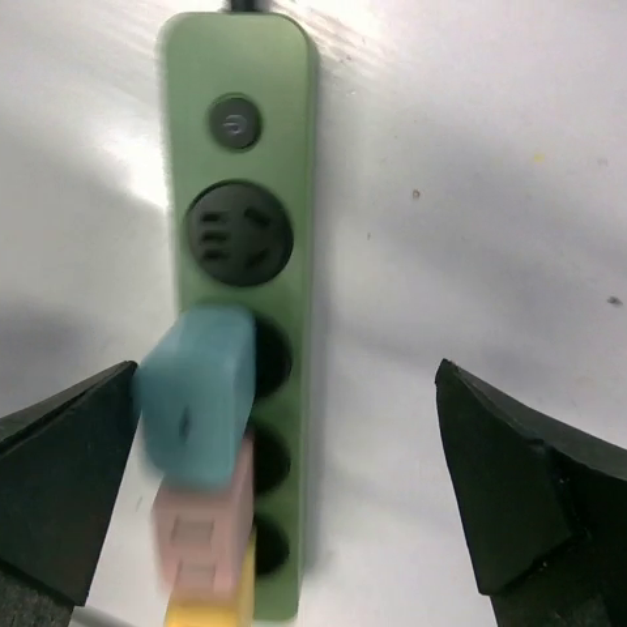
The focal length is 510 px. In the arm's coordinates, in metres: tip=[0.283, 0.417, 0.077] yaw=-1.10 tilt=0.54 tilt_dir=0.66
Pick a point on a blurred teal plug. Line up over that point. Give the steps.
Blurred teal plug: pixel (193, 392)
Going straight down, the gripper lands at: (300, 331)
Error right in the picture ≈ -0.024 m
Error up in the picture ≈ -0.001 m
Picture right, in the arm's axes = (cos(yaw), sin(yaw)) = (cos(-1.10), sin(-1.10)) = (0.454, -0.891)
Picture up, in the arm's axes = (-sin(yaw), cos(yaw)) = (0.891, 0.454)
Move = error right * picture right + error up * picture up = -0.024 * (0.454, -0.891) + (-0.001) * (0.891, 0.454) = (-0.012, 0.021) m
New position = tip + move = (0.283, 0.417) + (-0.012, 0.021) = (0.271, 0.438) m
Distance to move = sqrt((-0.012)^2 + 0.021^2) = 0.024 m
Lined up to begin with (within 0.02 m)? 0.024 >= 0.02, so no
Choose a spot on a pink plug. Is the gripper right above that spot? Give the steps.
Pink plug: pixel (203, 536)
Going straight down, the gripper lands at: (300, 331)
Error right in the picture ≈ -0.024 m
Error up in the picture ≈ -0.049 m
Picture right, in the arm's axes = (cos(yaw), sin(yaw)) = (cos(-1.10), sin(-1.10)) = (0.454, -0.891)
Picture up, in the arm's axes = (-sin(yaw), cos(yaw)) = (0.891, 0.454)
Move = error right * picture right + error up * picture up = -0.024 * (0.454, -0.891) + (-0.049) * (0.891, 0.454) = (-0.055, -0.001) m
New position = tip + move = (0.283, 0.417) + (-0.055, -0.001) = (0.228, 0.416) m
Distance to move = sqrt((-0.055)^2 + (-0.001)^2) = 0.055 m
Lined up (within 0.02 m)? 0.055 >= 0.02, so no
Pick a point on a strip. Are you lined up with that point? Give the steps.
Strip: pixel (294, 157)
Going straight down, the gripper lands at: (300, 331)
Error right in the picture ≈ -0.001 m
Error up in the picture ≈ 0.059 m
Picture right, in the arm's axes = (cos(yaw), sin(yaw)) = (cos(-1.10), sin(-1.10)) = (0.454, -0.891)
Picture up, in the arm's axes = (-sin(yaw), cos(yaw)) = (0.891, 0.454)
Move = error right * picture right + error up * picture up = -0.001 * (0.454, -0.891) + 0.059 * (0.891, 0.454) = (0.052, 0.028) m
New position = tip + move = (0.283, 0.417) + (0.052, 0.028) = (0.335, 0.445) m
Distance to move = sqrt(0.052^2 + 0.028^2) = 0.059 m
Lined up (within 0.02 m)? 0.059 >= 0.02, so no
